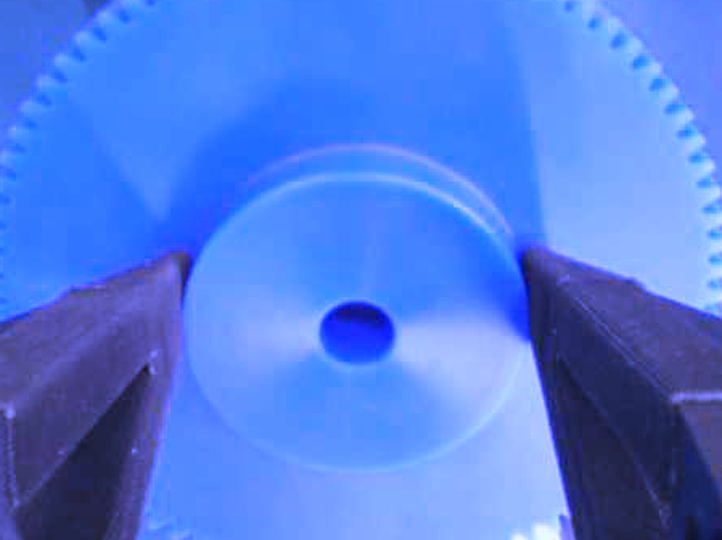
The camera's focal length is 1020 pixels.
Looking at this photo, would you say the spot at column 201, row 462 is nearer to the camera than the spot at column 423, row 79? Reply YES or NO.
NO

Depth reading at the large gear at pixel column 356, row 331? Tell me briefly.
About 16.8 cm.

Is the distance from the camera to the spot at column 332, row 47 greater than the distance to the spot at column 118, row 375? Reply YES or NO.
YES

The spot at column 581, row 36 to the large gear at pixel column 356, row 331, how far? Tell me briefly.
Roughly 5.9 cm in a straight line.

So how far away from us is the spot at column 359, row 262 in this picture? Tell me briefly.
Close to 15.5 cm.

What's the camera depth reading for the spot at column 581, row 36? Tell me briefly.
It's 15.2 cm away.

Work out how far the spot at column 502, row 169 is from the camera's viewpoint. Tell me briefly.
Its depth is about 16.3 cm.

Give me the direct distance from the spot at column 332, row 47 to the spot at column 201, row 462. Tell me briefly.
Straight line: 7.6 cm.

